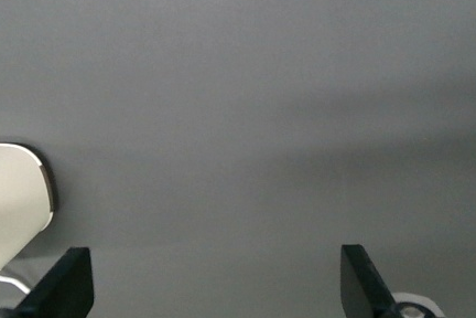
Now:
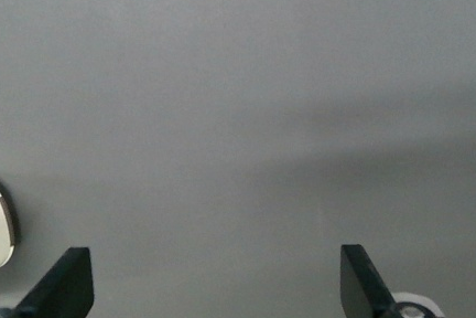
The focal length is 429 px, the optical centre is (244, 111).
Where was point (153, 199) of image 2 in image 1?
[185, 169]
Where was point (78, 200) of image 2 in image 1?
[114, 169]
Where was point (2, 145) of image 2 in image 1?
[42, 116]
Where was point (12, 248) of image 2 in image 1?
[52, 214]
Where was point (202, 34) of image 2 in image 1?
[235, 11]
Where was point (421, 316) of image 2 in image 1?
on the gripper
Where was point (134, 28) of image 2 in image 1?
[170, 4]
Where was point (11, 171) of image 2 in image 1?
[50, 141]
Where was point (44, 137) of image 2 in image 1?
[82, 109]
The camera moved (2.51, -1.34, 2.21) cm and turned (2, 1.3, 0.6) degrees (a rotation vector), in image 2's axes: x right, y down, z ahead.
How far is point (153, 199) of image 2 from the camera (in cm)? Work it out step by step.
Match in image 1: (185, 169)
Lens distortion: small
Without the rotation = (185, 169) rotated by (-2, -1.3, -0.6) degrees = (175, 185)
Shift in x = 175 − 153 = 22 px
Pixels from centre = 175 − 244 = -69 px
Depth = (focal length × move right − pixels from centre × move ahead) ÷ shift = (429 × 2.51 − (-69) × 2.21) ÷ 22 = (1076.79 − (-152.49)) ÷ 22 = 1229.28 ÷ 22 = 55.9 cm
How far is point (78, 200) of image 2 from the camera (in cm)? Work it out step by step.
Match in image 1: (114, 169)
Lens distortion: small
Without the rotation = (114, 169) rotated by (-2, -1.3, -0.6) degrees = (103, 186)
Shift in x = 103 − 78 = 25 px
Pixels from centre = 103 − 244 = -141 px
Depth = (focal length × move right − pixels from centre × move ahead) ÷ shift = (429 × 2.51 − (-141) × 2.21) ÷ 25 = (1076.79 − (-311.61)) ÷ 25 = 1388.4 ÷ 25 = 55.5 cm
